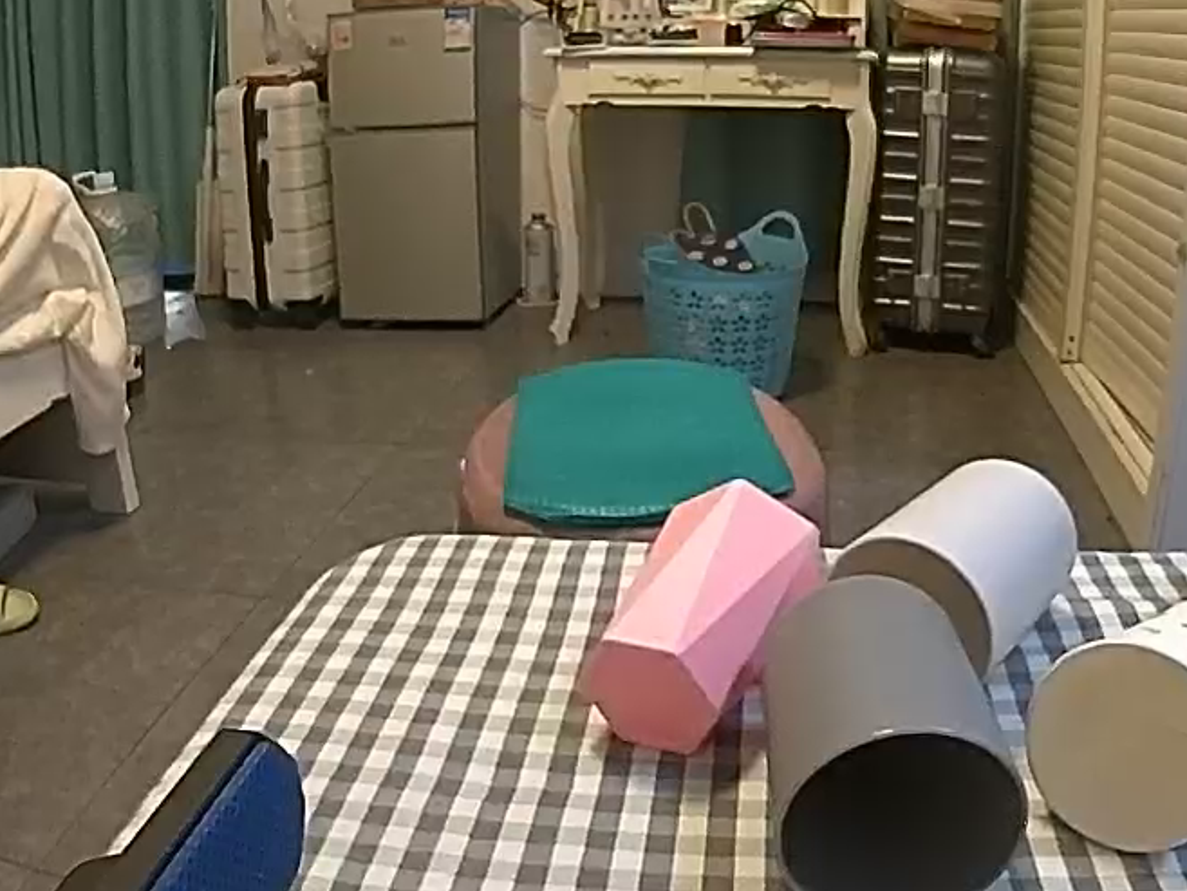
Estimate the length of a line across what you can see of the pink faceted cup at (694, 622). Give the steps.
Actual size ≈ 10.7 cm
Edge pixels: (617, 736), (776, 502)
Apparent size = √((776 - 617)² + (736 - 502)²) = 283 px
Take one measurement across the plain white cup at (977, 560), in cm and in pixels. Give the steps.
Actual size ≈ 6.7 cm
Edge pixels: (907, 505), (1043, 612)
Apparent size = √((1043 - 907)² + (612 - 505)²) = 173 px
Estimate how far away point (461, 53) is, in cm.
250.6
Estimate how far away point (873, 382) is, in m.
2.41
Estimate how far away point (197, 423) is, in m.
2.09
